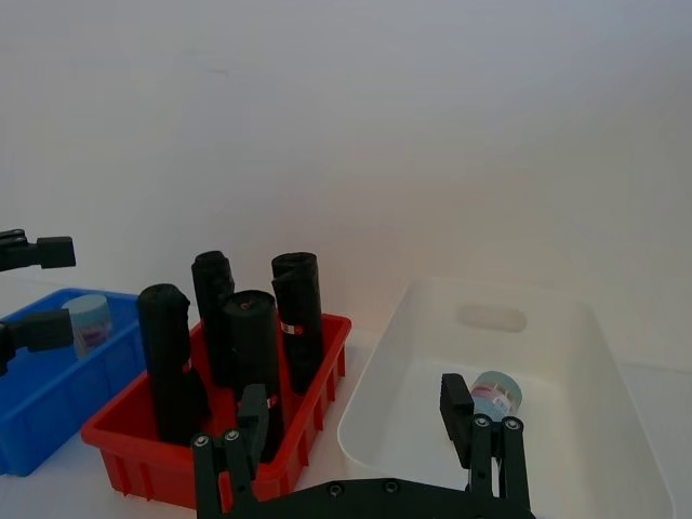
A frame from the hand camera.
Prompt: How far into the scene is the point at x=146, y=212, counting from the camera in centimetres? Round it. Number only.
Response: 65

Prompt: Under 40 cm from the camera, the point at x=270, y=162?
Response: No.

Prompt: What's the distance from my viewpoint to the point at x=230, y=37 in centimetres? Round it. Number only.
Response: 52

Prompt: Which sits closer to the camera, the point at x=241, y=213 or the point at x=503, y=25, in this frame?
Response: point at x=503, y=25

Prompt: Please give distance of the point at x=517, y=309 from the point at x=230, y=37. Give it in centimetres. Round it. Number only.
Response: 47

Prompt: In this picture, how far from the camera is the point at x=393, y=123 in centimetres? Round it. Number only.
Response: 50

